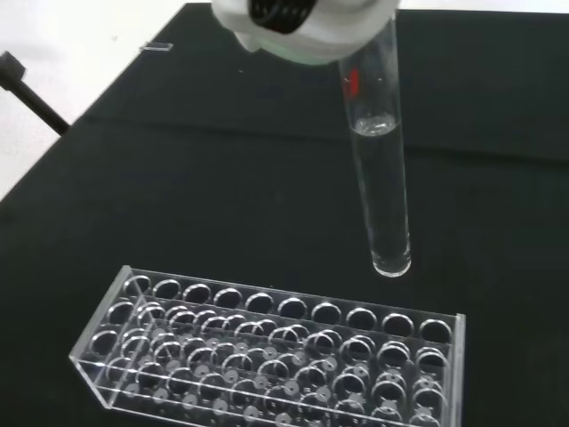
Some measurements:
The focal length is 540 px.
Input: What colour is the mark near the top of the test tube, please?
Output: Red
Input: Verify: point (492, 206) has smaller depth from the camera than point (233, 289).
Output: No
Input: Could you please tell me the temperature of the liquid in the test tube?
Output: I'm afraid the photo can't show the liquid's temperature.
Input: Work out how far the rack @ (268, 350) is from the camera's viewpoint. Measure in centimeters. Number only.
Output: 39.1
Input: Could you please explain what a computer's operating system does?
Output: It manages the computer's hardware and lets other programs run on it.
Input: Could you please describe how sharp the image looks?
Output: Slightly soft and grainy
